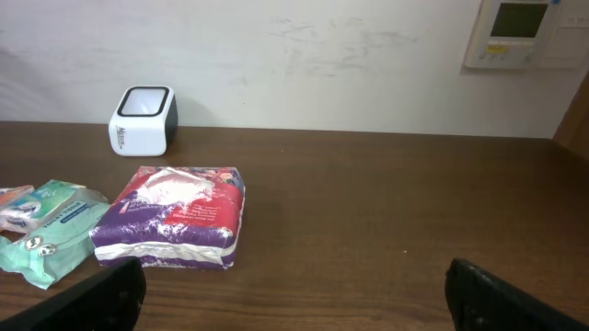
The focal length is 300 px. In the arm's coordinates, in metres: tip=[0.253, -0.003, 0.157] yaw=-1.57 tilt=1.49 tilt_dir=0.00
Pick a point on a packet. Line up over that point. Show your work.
Packet: at (43, 256)
Spot straight below the gripper: below the image
Error right in the image ≈ -0.221 m
Error up in the image ≈ 0.122 m
Image right, in the arm's axes = (cos(yaw), sin(yaw)) = (cos(-1.57), sin(-1.57)) = (0.001, -1.000)
Image up, in the arm's axes = (-sin(yaw), cos(yaw)) = (1.000, 0.001)
Move = error right × image right + error up × image up = -0.221 × (0.001, -1.000) + 0.122 × (1.000, 0.001) = (0.122, 0.221) m
Goal = tip + move = (0.253, -0.003) + (0.122, 0.221) = (0.375, 0.218) m
Length of the move = √(0.122² + 0.221²) = 0.252 m
Lined up before moving (within 0.02 m)? 0.252 ≥ 0.02, so no
